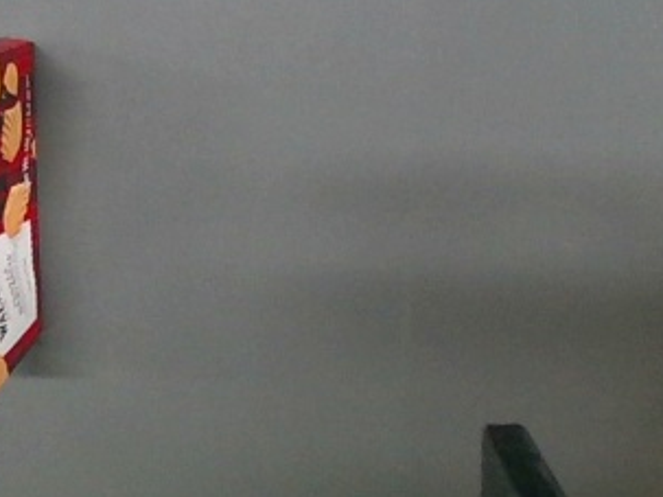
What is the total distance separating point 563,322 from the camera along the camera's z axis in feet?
1.964

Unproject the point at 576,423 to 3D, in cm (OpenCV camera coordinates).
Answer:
(17.4, 12.3, 62.7)

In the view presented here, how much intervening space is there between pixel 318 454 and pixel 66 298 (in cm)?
20.9

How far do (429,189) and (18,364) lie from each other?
31.6 cm

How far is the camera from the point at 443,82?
53.5cm

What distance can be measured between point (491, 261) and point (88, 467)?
1.042 ft

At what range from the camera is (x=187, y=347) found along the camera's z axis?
587mm

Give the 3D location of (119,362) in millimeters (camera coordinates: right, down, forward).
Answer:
(-146, 77, 587)

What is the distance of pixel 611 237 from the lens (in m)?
0.579

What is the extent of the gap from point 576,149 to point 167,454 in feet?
1.153

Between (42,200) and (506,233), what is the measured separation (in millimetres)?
306

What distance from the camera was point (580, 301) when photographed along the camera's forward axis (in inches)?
23.36

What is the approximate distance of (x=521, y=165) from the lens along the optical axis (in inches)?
21.98

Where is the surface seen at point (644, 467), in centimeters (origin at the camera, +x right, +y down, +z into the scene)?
(22.6, 15.7, 64.4)

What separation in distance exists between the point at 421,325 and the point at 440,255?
0.052m

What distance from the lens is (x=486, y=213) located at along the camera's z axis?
0.568 m

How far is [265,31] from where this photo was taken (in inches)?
20.39

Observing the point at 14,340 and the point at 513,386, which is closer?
the point at 14,340

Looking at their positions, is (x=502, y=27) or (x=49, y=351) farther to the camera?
(x=49, y=351)

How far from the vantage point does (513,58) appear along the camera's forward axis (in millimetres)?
533

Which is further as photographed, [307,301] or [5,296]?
[307,301]
